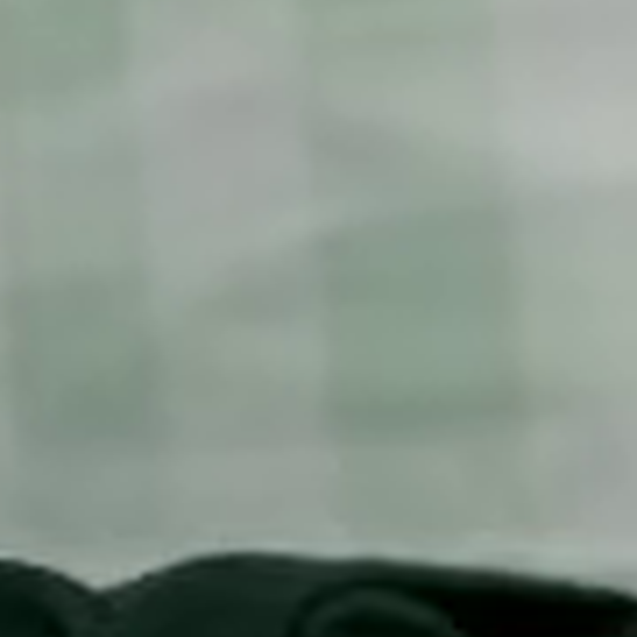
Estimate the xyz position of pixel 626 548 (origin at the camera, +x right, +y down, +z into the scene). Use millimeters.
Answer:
(52, 40, 286)

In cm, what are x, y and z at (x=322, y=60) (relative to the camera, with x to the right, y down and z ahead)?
(0.0, -5.0, 31.6)

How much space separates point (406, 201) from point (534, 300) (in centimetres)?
3.1

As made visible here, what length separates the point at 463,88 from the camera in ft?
0.988

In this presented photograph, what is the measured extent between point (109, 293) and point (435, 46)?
8.7 centimetres

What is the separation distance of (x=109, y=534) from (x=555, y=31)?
0.137m

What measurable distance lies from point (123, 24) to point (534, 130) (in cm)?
9.5

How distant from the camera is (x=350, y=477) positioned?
1.025 ft

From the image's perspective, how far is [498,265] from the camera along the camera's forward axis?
0.298 meters

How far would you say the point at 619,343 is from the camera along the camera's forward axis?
0.941 feet

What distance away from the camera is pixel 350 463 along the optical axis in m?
0.312

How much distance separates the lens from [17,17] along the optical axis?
0.354 metres

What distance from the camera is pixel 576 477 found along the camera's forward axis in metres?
0.290

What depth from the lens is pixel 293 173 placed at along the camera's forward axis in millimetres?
319

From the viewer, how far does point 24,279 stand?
35.4cm

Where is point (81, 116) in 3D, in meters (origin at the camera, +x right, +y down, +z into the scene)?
(-0.051, -0.043, 0.345)

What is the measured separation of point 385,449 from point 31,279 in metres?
0.093

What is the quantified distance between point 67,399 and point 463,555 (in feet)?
0.317
